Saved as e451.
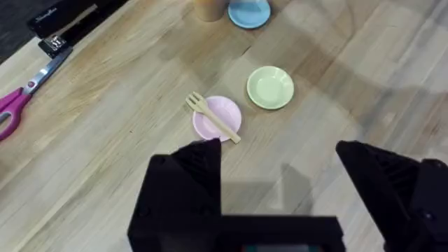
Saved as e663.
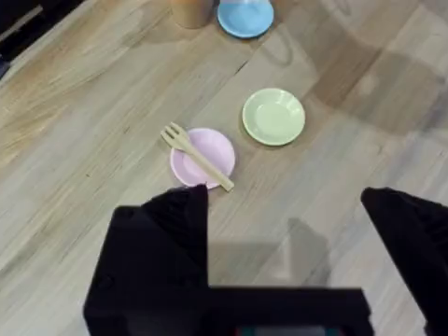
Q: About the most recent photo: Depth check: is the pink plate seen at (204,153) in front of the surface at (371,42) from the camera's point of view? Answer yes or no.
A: yes
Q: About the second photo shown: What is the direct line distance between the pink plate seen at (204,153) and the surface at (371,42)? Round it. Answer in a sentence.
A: They're about 29 cm apart.
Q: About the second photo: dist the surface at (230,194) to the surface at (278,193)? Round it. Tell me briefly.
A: Looks like 6 cm.
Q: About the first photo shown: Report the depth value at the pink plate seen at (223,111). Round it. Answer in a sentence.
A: The pink plate seen at (223,111) sits about 42 cm away.
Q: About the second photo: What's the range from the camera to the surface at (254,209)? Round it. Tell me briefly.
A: 41 cm or so.
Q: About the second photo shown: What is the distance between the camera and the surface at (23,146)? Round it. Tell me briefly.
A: About 42 cm from the camera.
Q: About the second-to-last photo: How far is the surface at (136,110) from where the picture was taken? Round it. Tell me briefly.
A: Roughly 43 cm from the viewpoint.
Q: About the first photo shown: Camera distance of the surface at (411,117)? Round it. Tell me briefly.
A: Somewhere near 43 cm.
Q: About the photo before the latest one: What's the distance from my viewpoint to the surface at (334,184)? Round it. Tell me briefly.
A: 40 cm from the camera.
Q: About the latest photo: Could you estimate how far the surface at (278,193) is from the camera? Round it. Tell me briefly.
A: Looks like 42 cm.
